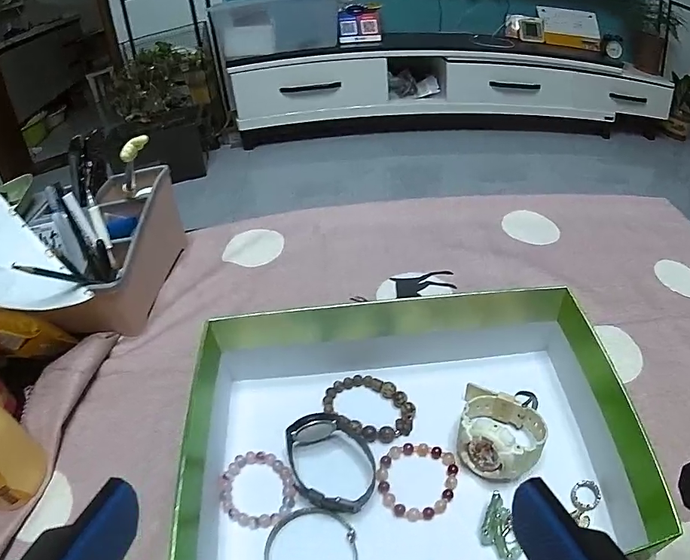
direct distance the green box seen at (384, 323)–the black watch seen at (329, 466):
11.1 cm.
pixel (508, 1) depth estimate:
176.7 cm.
nearer to lens (the green box seen at (384, 323) / the pen holder box seen at (127, 248)):
The green box.
distance pixel (508, 1) to the pen holder box seen at (127, 248):
209.1 cm.
depth at pixel (214, 31):
159.1 cm.
